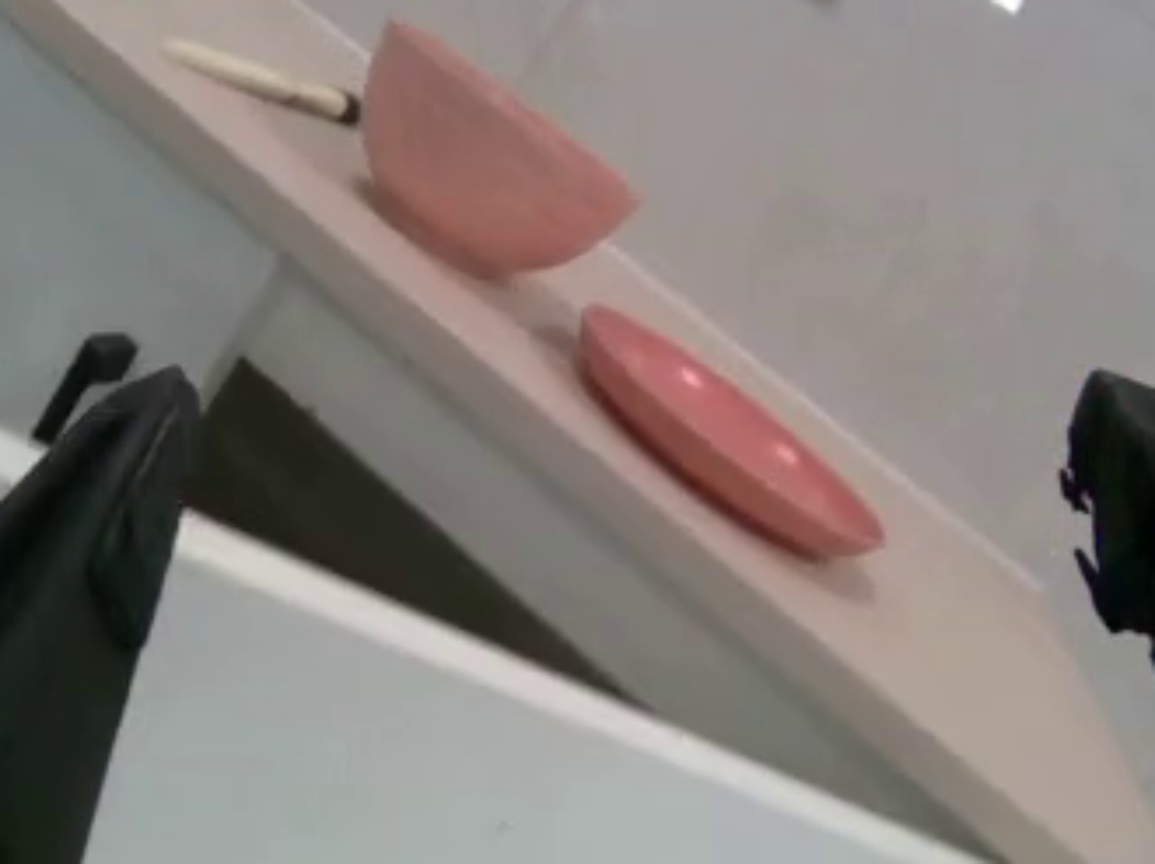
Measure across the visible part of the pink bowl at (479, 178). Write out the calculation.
Actual size ≈ 12.0 cm
Edges: (366, 93), (579, 253)
Size in the image = √((579 − 366)² + (253 − 93)²) = 266 px
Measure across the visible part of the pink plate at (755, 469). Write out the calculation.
Actual size ≈ 14.8 cm
Edges: (582, 328), (856, 551)
Size in the image = √((856 − 582)² + (551 − 328)²) = 353 px
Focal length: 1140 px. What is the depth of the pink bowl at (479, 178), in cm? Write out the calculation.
Depth = focal length × actual size / size in the image = 1140 × 12.0 / 266 = 51.4 cm
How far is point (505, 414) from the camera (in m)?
0.406
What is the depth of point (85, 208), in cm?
47.9
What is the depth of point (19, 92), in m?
0.484
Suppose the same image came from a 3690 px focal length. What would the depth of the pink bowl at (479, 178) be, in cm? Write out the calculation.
Depth = focal length × actual size / size in the image = 3690 × 12.0 / 266 = 166.5 cm
